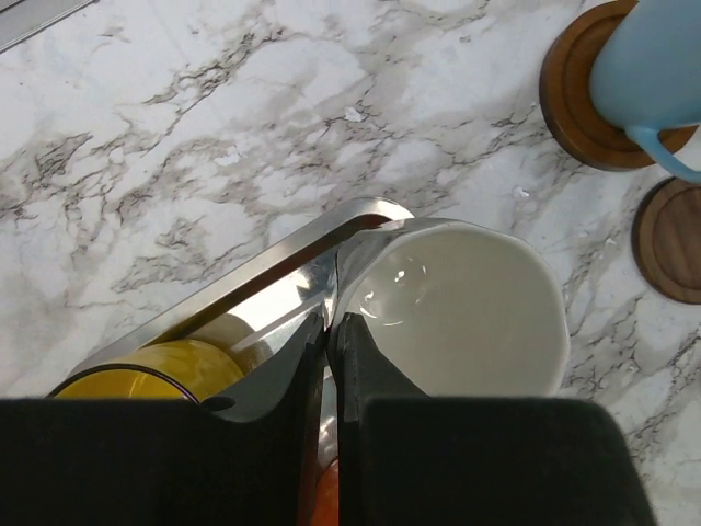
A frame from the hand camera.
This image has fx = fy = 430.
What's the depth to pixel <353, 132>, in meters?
0.281 meters
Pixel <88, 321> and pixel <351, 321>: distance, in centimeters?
22.6 centimeters
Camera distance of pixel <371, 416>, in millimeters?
33 millimeters
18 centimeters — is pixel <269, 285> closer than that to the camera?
nope
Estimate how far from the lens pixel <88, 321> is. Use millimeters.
275 millimeters
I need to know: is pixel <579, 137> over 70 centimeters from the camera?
nope
